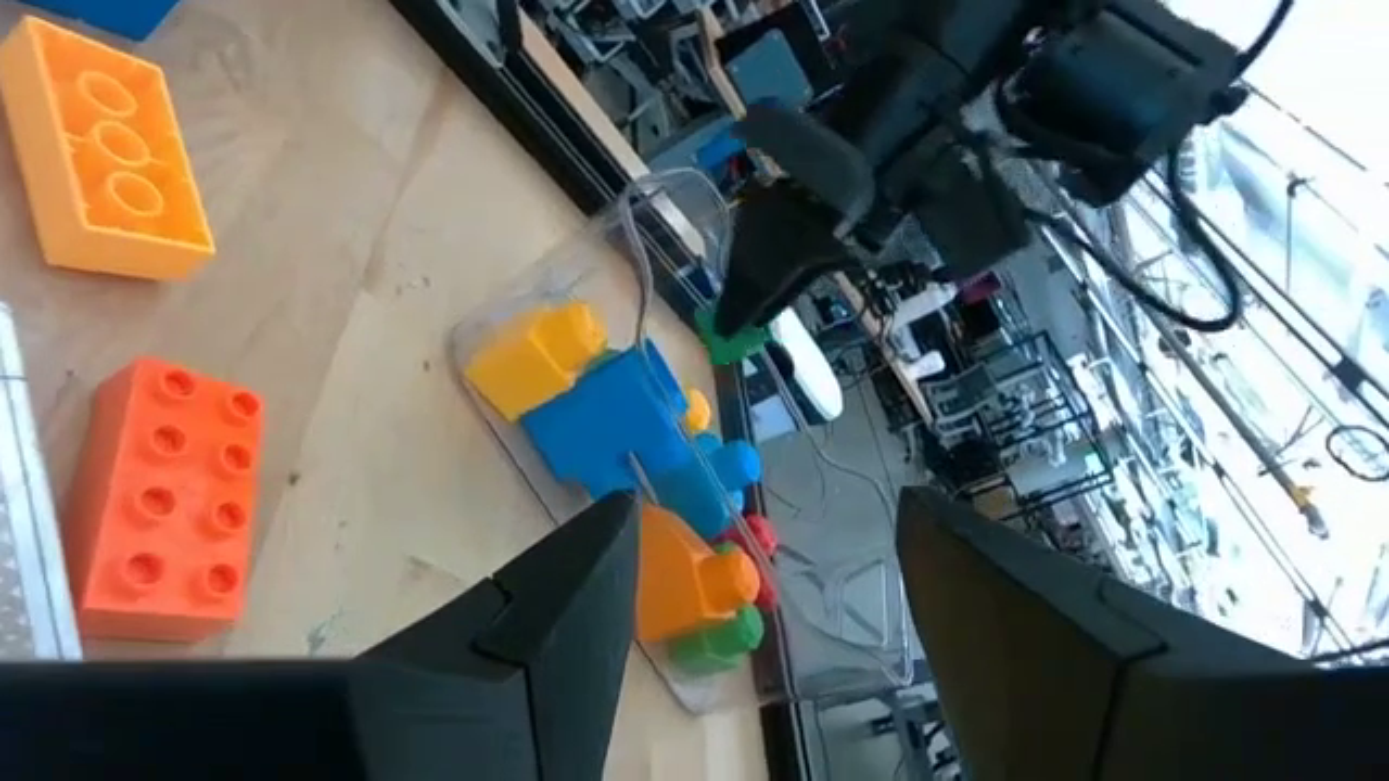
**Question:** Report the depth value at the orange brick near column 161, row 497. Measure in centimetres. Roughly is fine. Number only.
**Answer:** 16

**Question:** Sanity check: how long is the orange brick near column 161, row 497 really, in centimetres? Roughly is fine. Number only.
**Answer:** 7

